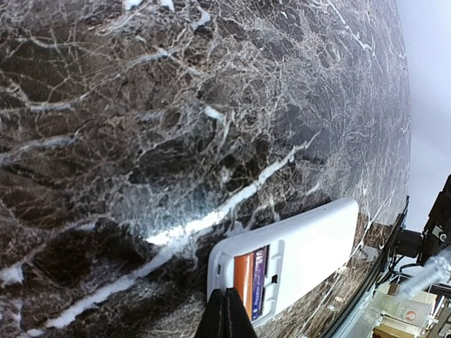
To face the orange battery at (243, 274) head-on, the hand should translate 0.8 centimeters to the right and 0.9 centimeters up.
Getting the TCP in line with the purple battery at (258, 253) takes 1.4 centimeters to the right and 1.3 centimeters up.
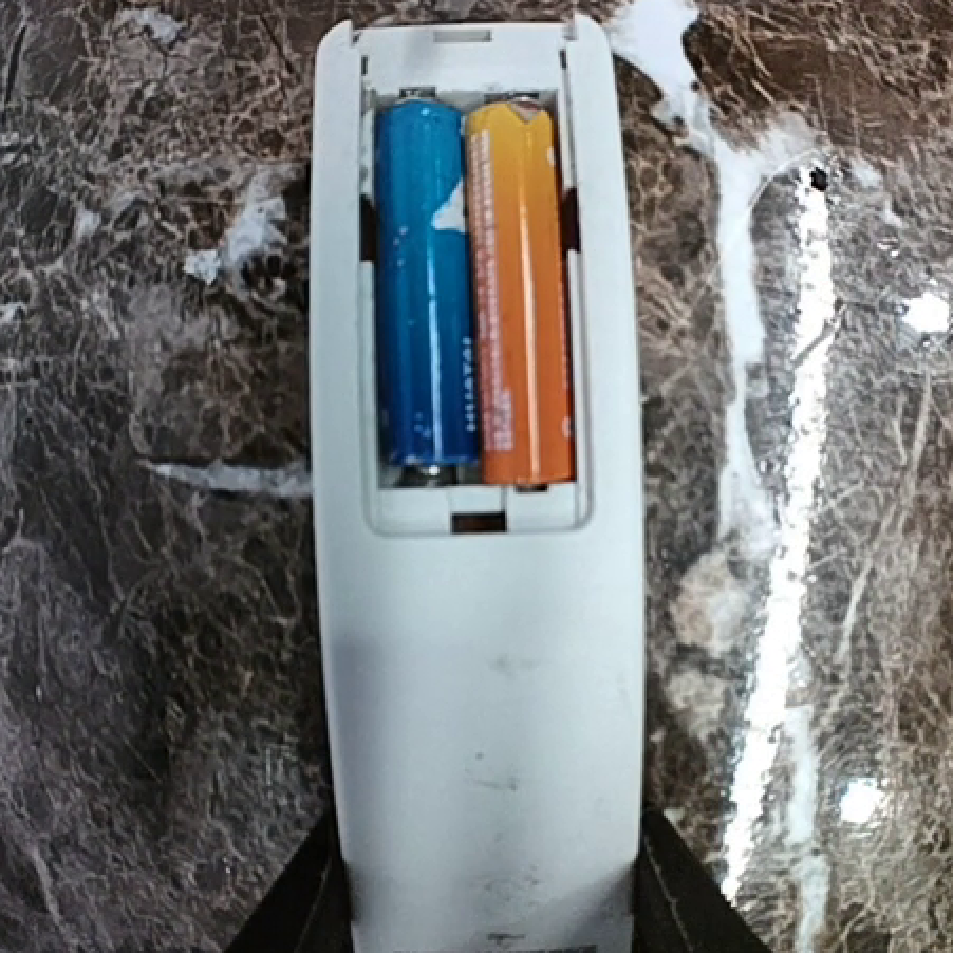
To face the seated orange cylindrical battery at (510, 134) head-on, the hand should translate 0.1 centimeters to the right and 8.9 centimeters up.
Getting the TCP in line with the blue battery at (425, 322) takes 0.8 centimeters to the left and 6.9 centimeters up.
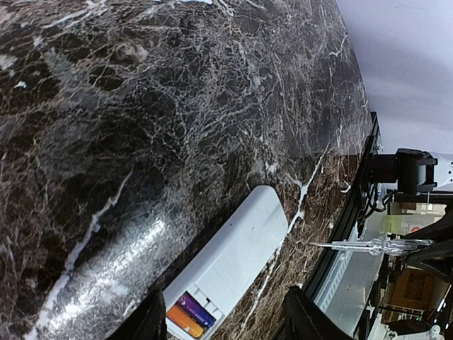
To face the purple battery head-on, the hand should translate 2.3 centimeters to the left and 4.9 centimeters down.
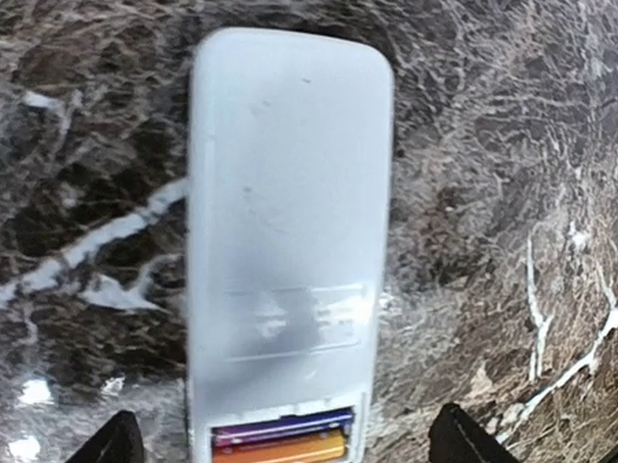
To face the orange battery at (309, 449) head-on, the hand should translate 0.7 centimeters to the right and 3.8 centimeters down.
